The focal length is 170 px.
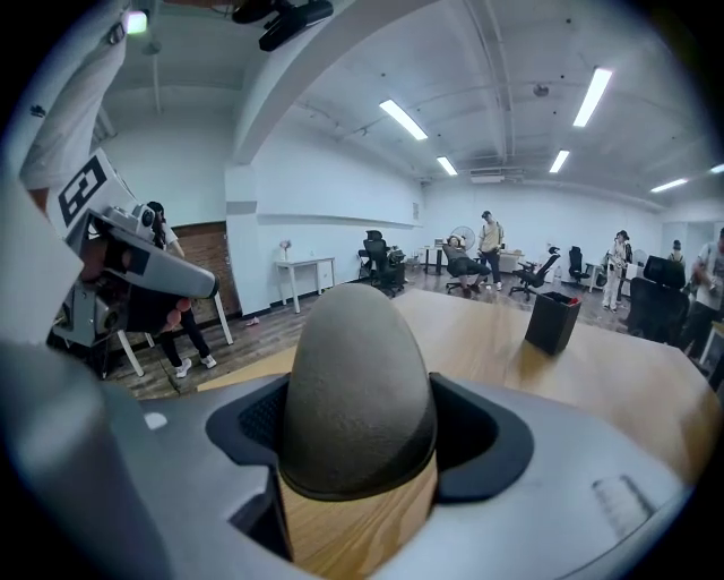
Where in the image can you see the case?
[355,373]

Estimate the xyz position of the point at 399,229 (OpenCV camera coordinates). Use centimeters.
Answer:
(123.9, -201.9, 517.5)

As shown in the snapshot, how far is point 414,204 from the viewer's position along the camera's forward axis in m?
5.458

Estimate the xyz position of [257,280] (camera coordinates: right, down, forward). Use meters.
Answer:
(-1.580, -0.195, 2.386)

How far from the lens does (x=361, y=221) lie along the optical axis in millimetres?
3963

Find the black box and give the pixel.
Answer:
(552,321)

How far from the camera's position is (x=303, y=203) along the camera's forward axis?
277.4cm

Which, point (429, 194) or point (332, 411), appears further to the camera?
point (429, 194)

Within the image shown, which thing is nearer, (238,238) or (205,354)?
(205,354)

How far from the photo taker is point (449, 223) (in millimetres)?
5472

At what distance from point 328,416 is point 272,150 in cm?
343.0

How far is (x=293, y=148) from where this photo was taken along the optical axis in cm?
235.0

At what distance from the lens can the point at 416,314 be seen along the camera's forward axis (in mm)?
526

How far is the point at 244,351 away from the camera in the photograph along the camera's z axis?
1.607 meters

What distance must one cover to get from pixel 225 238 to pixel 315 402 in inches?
115.21

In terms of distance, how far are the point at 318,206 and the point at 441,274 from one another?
3.872 metres

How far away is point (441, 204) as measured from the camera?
216.52 inches

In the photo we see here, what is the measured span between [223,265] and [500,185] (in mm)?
7376

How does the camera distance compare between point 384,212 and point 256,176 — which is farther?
point 384,212
